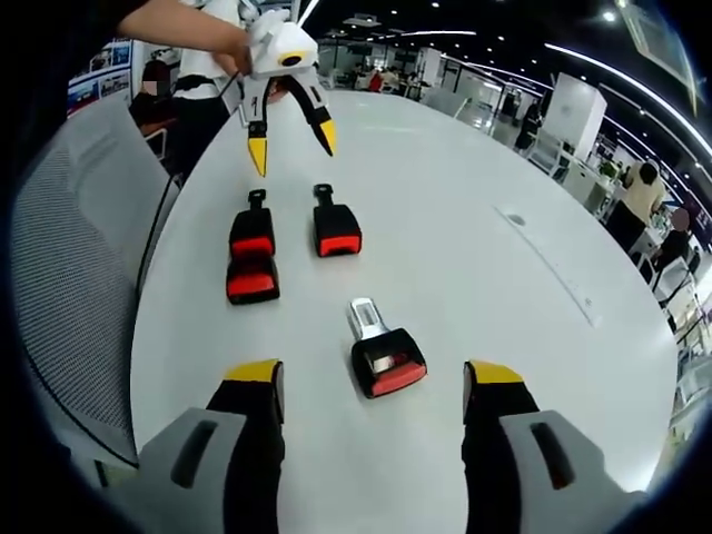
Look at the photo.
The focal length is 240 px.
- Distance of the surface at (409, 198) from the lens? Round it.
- Somewhere near 38 cm.
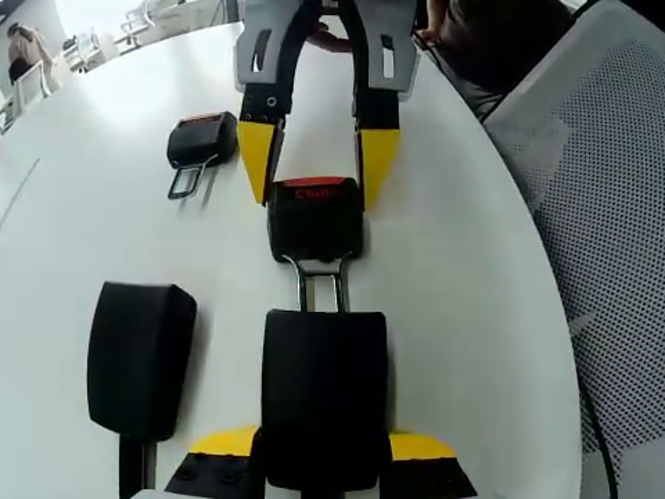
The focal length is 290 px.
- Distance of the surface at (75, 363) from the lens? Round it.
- Somewhere near 11 cm.
